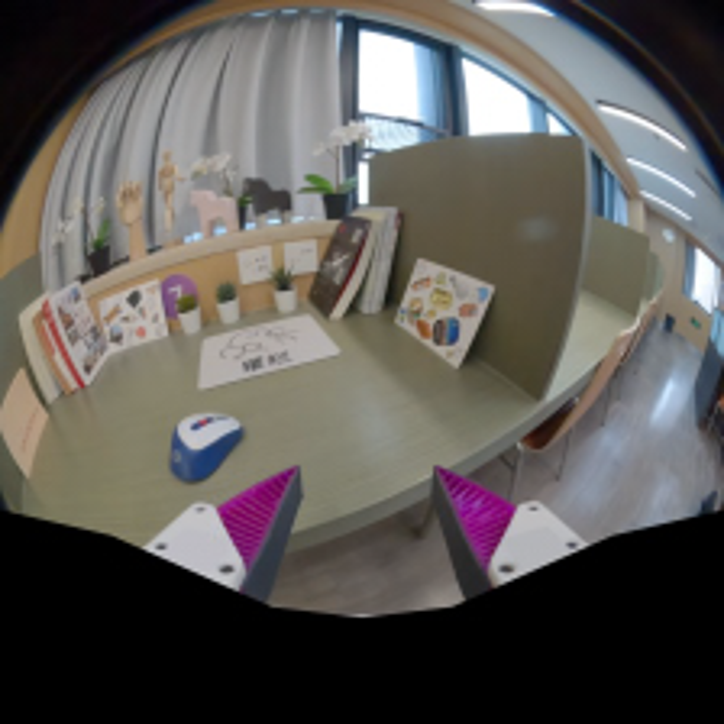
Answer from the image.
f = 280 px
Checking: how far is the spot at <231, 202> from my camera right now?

59.2 cm

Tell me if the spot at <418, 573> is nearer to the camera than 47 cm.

no

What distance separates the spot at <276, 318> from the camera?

64.8 cm

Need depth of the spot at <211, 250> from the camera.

58.3 cm

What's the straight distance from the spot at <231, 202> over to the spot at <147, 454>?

62.5 cm

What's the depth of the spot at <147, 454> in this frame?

28.4 cm

